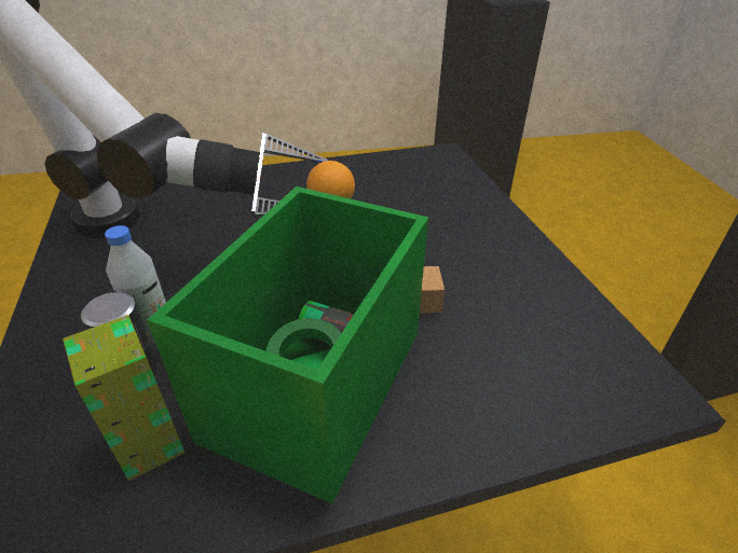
### Between the bottle near (134,274) and the box near (123,396), how far is it? Measure in millimeters.
roughly 221 mm

### I want to know how far the box near (123,396) is from the camera. Measure in millimeters.
The depth is 535 mm.

### distance camera the bottle near (134,274)
Measure in millimeters.
Roughly 701 mm from the viewpoint.

### How far is the point at (368,193) to the point at (160,431)? Measure in millimeters.
It comes to 707 mm.

### Which sits closer to the camera, the point at (367,192) or the point at (641,414), in this frame?
Going with the point at (641,414).

### Is the point at (368,193) nearer than 3000 mm to the camera or not? Return a boolean.
True

